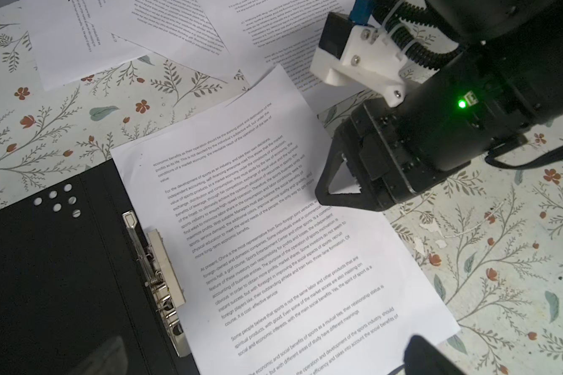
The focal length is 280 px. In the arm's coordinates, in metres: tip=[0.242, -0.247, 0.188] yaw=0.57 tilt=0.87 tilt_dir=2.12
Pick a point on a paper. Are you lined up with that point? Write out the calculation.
Paper: at (310, 293)
Where the gripper would land, going straight down: (256, 333)
Error right in the picture: about 0.050 m
Error up in the picture: about 0.032 m
Picture right, in the arm's axes = (cos(yaw), sin(yaw)) = (cos(0.57), sin(0.57)) = (0.842, 0.540)
Picture up, in the arm's axes = (-sin(yaw), cos(yaw)) = (-0.540, 0.842)
Move = error right * picture right + error up * picture up = 0.050 * (0.842, 0.540) + 0.032 * (-0.540, 0.842) = (0.025, 0.054) m
Target = tip + move = (0.242, -0.247) + (0.025, 0.054) = (0.267, -0.193) m
Distance to move = sqrt(0.025^2 + 0.054^2) = 0.060 m
Lined up (within 0.02 m)? 0.060 >= 0.02, so no
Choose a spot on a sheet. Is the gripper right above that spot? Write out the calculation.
Sheet: at (268, 11)
Where the gripper would land, going straight down: (256, 333)
Error right in the picture: about 0.013 m
Error up in the picture: about 0.379 m
Picture right, in the arm's axes = (cos(yaw), sin(yaw)) = (cos(0.57), sin(0.57)) = (0.842, 0.540)
Picture up, in the arm's axes = (-sin(yaw), cos(yaw)) = (-0.540, 0.842)
Move = error right * picture right + error up * picture up = 0.013 * (0.842, 0.540) + 0.379 * (-0.540, 0.842) = (-0.194, 0.326) m
Target = tip + move = (0.242, -0.247) + (-0.194, 0.326) = (0.048, 0.079) m
Distance to move = sqrt((-0.194)^2 + 0.326^2) = 0.379 m
Lined up (within 0.02 m)? 0.379 >= 0.02, so no
